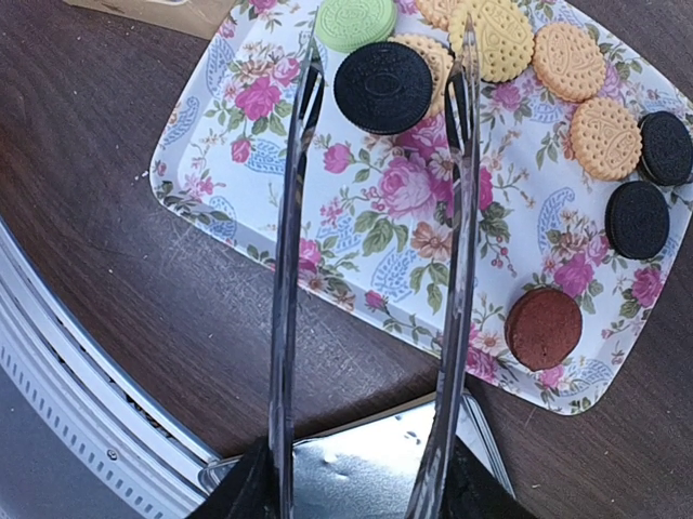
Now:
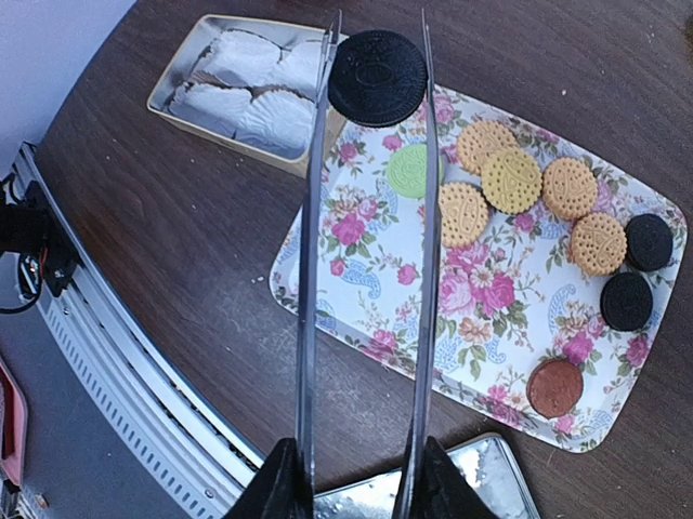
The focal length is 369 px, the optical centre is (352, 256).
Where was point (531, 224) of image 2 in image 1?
[516, 100]
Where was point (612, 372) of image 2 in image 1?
[613, 311]
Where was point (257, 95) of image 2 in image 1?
out of view
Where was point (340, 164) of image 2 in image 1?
[252, 16]
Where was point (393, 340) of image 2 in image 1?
[317, 252]
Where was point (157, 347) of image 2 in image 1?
[40, 276]
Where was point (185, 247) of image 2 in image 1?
[64, 144]
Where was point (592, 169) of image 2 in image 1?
[599, 43]
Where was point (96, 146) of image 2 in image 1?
out of view
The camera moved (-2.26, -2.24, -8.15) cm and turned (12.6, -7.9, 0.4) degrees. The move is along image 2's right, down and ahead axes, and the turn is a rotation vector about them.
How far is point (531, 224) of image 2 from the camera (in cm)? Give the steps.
Same point in image 1: (516, 100)
Lens distortion: too large to triangulate
Depth by eye ≈ 25.5 cm
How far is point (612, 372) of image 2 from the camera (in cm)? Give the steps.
Same point in image 1: (613, 311)
Lens distortion: too large to triangulate
Depth by eye ≈ 22.9 cm
